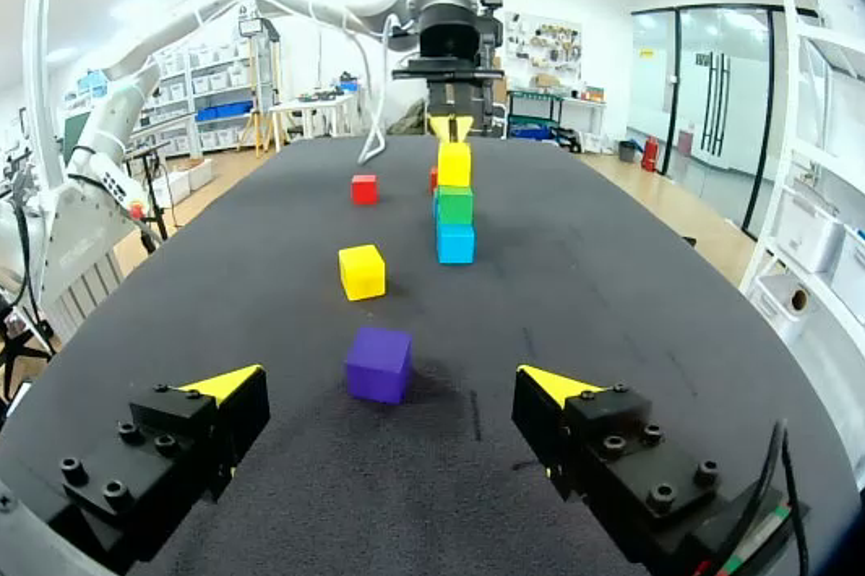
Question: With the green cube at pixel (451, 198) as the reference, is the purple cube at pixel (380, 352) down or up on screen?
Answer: down

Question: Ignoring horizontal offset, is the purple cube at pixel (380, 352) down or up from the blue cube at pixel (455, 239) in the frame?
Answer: down

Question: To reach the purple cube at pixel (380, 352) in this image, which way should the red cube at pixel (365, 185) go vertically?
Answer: down

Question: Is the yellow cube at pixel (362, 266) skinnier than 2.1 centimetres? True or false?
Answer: false

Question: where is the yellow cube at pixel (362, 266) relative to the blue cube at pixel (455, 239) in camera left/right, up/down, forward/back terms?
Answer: left 7.6 centimetres, then down 2.2 centimetres, then back 4.5 centimetres

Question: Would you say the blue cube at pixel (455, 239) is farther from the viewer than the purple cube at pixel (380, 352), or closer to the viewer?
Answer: farther

